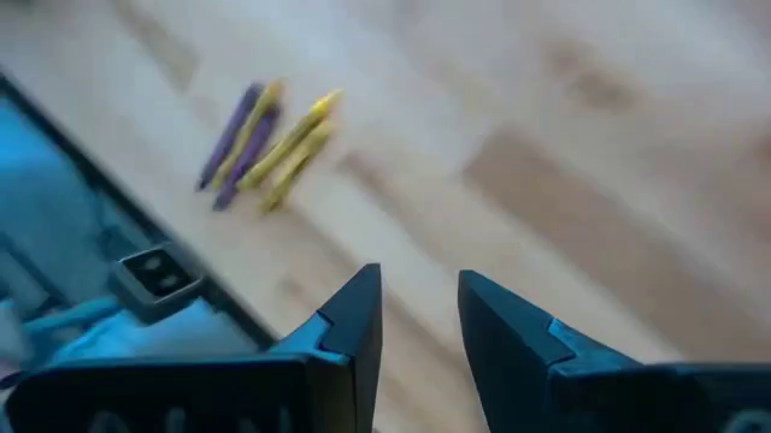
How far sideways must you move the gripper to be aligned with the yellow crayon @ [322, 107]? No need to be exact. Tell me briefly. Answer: Approximately 55 mm to the left.
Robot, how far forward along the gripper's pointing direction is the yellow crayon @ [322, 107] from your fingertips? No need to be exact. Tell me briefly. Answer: 158 mm along the approach axis.
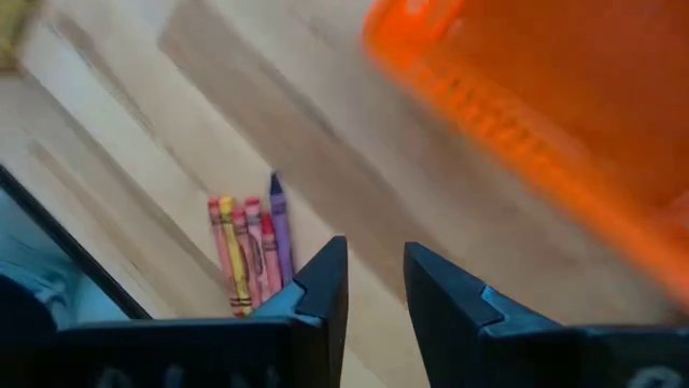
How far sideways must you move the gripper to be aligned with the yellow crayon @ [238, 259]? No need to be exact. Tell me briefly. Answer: Approximately 82 mm to the left.
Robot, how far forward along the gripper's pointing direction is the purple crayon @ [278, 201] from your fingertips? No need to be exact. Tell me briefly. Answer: 96 mm along the approach axis.
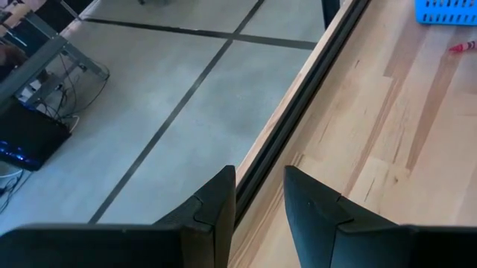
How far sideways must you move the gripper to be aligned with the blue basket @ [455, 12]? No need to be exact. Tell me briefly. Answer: Approximately 252 mm to the right.
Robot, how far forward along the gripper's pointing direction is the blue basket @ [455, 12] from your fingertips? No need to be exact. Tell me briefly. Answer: 232 mm along the approach axis.
